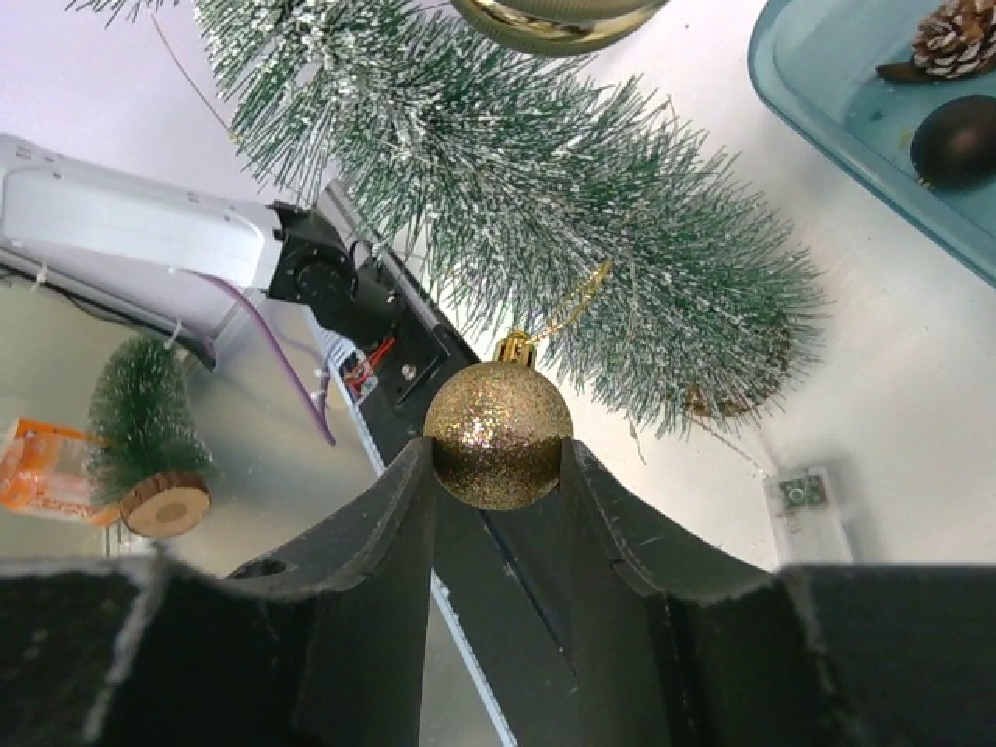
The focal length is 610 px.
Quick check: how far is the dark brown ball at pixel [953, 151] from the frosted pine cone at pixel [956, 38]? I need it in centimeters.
7.9 cm.
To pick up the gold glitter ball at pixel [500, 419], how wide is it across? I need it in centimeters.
3.5 cm.
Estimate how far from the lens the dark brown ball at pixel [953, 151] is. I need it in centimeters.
30.8 cm.
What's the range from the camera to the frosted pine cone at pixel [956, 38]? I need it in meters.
0.334 m.
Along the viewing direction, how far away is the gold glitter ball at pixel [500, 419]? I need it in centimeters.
14.4 cm.
